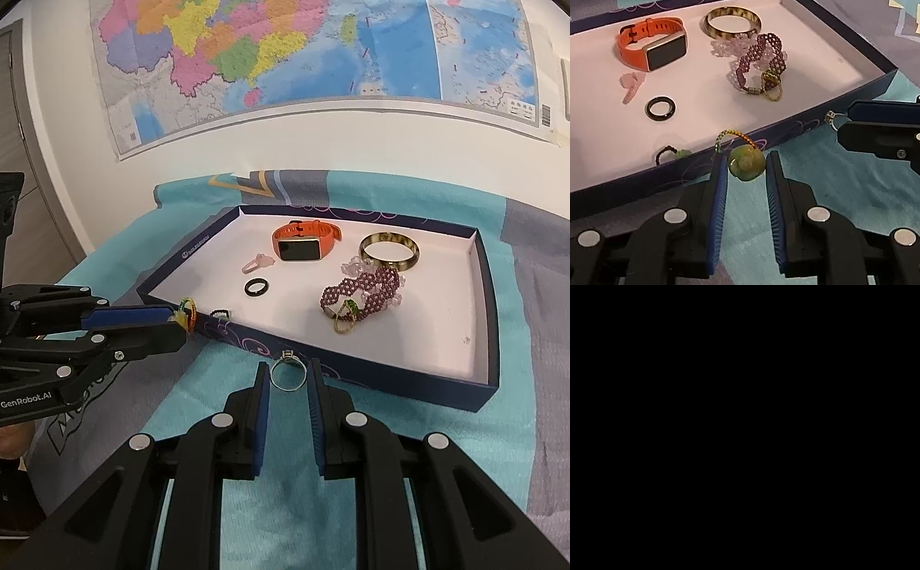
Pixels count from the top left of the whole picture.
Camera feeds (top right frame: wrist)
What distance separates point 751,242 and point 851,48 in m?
0.214

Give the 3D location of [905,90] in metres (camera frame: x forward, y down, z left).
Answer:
(0.259, -0.048, -0.166)

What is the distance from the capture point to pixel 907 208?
0.599 feet

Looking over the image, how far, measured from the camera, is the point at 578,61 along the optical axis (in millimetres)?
229

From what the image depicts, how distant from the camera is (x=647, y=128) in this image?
0.199 meters

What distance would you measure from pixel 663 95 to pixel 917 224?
0.219m

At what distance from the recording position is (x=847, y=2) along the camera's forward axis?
348 mm

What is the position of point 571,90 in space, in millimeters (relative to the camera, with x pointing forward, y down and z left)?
(209, -38, 149)

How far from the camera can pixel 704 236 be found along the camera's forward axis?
8.0cm

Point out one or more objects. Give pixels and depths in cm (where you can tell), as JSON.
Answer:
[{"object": "bangle", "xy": [733, 22]}, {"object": "pink charm", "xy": [632, 86], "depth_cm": 21.6}, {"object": "black ring", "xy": [661, 110]}, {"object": "green jade pendant", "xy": [744, 163], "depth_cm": 12.9}, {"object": "orange watch", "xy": [654, 49], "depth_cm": 21.8}, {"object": "black cord", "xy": [672, 154]}]

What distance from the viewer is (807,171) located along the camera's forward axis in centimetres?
19.6

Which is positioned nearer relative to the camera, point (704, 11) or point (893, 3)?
point (704, 11)

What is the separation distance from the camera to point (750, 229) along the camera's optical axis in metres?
0.169

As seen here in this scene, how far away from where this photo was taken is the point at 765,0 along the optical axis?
31.8 centimetres

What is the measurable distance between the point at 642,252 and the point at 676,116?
0.493 ft

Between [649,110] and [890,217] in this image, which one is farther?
[649,110]

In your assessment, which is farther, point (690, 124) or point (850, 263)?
point (690, 124)

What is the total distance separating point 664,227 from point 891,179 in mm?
178
